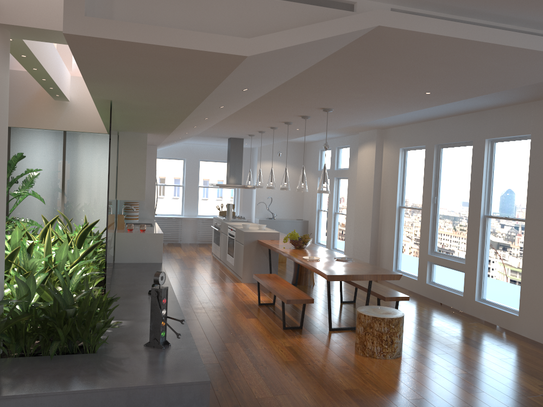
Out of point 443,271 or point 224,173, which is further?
point 224,173

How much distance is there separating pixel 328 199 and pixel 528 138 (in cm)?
566

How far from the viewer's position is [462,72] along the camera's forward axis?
3.64 m

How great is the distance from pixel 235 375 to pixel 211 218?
28.2 ft

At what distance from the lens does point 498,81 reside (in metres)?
3.86

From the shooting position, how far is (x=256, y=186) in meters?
8.40

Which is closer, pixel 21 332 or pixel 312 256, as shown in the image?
pixel 21 332

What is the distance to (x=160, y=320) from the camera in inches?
139

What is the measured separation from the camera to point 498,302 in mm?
6058

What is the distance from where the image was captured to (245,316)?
5.85 m

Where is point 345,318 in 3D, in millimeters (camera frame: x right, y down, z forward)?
(911, 1422, 5960)

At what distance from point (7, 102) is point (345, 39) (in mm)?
2312

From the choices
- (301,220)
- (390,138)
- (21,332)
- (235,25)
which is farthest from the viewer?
(301,220)

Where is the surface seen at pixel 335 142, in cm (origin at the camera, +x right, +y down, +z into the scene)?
(144, -137, 1079)

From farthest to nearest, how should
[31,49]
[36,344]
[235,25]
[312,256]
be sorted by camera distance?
[312,256] > [31,49] > [36,344] > [235,25]

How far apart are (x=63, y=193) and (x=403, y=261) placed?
5.57 meters

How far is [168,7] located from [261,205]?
389 inches

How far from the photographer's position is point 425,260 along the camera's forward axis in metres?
7.41

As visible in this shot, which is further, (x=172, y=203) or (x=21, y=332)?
(x=172, y=203)

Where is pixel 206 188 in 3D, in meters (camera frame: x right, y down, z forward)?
(-1.68, -0.39, 12.51)

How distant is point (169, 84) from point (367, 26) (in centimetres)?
140

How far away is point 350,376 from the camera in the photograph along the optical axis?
4134 mm

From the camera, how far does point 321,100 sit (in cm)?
507
